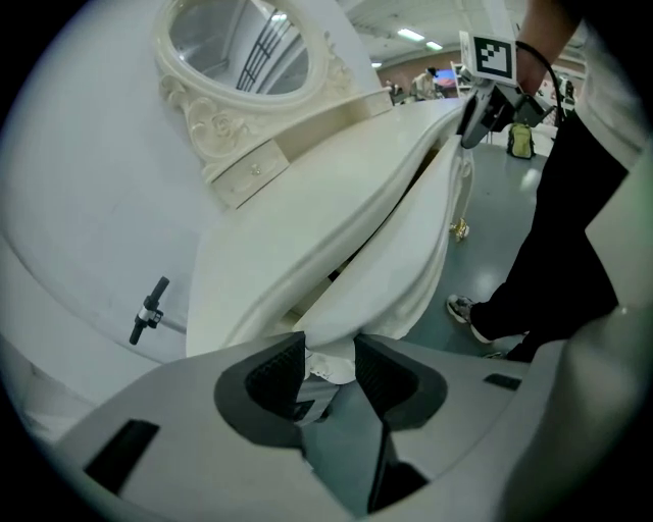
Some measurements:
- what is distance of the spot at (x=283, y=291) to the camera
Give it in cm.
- 9.5 cm.
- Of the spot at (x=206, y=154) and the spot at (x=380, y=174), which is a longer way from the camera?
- The spot at (x=206, y=154).
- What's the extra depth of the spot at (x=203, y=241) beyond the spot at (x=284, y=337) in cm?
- 21.1 cm.
